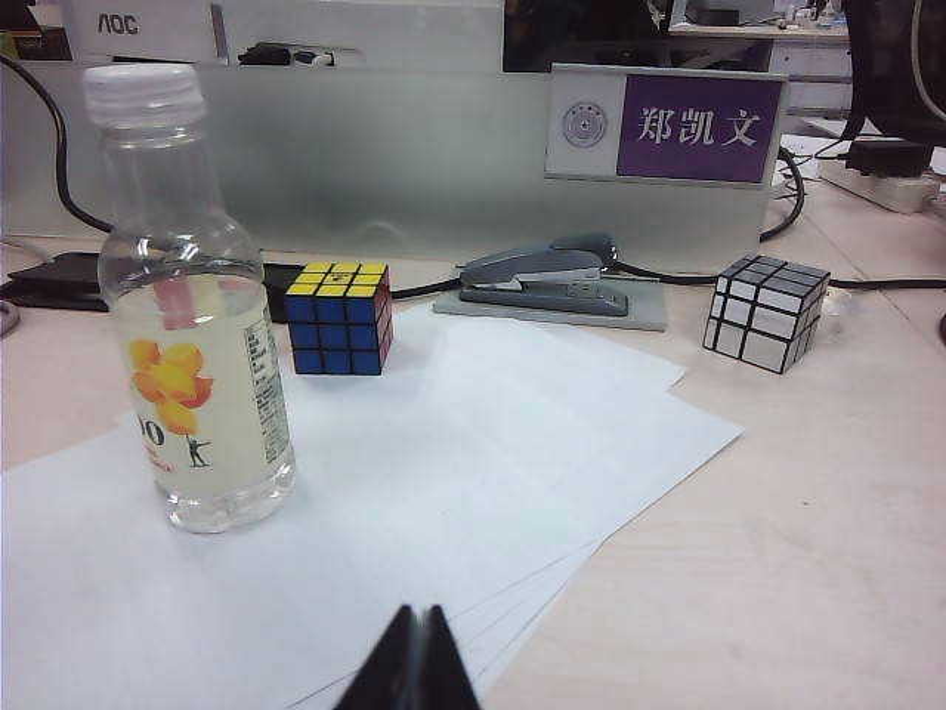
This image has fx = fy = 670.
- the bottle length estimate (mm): 201
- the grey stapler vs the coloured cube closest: coloured cube
